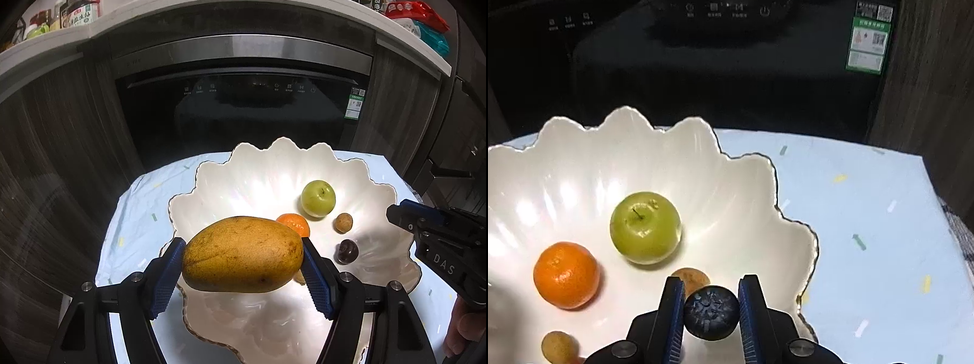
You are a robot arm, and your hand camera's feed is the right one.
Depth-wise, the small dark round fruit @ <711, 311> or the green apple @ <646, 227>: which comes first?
the small dark round fruit
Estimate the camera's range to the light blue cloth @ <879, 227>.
24.3 centimetres
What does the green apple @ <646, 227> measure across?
4.8 centimetres
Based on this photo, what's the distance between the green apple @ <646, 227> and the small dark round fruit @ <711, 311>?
10.6 centimetres
